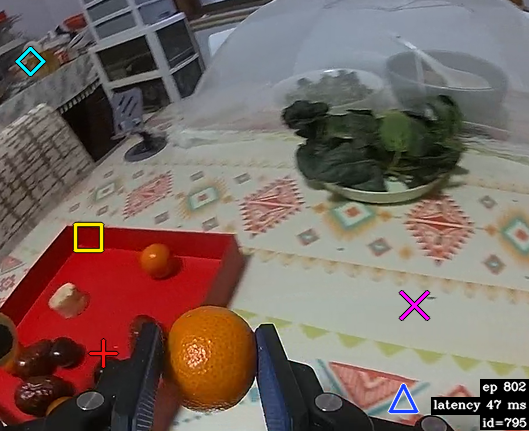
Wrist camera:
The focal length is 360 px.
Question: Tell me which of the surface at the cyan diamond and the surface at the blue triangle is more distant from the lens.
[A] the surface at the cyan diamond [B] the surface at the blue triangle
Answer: A

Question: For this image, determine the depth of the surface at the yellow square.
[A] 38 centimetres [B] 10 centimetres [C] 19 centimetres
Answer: A

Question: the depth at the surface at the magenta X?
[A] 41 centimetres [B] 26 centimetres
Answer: B

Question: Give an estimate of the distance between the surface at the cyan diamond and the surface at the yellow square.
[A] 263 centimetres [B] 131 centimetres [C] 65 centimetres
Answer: B

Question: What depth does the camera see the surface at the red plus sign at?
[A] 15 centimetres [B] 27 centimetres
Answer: B

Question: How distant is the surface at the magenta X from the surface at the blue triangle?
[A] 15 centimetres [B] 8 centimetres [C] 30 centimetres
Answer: B

